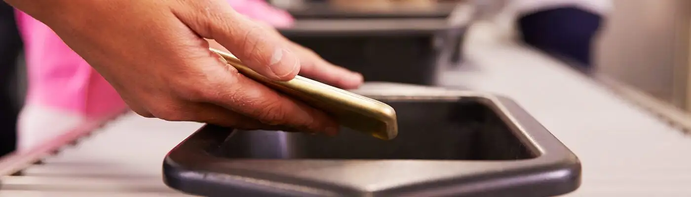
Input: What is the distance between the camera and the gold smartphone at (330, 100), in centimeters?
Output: 59.7 cm
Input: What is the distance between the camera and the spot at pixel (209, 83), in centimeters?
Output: 62.3 cm
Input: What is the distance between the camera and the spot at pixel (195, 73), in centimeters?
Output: 61.9 cm
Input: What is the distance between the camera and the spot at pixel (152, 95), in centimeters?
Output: 63.4 cm
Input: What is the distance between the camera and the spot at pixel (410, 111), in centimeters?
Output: 73.1 cm
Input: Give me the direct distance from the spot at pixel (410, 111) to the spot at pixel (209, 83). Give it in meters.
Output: 0.174 m
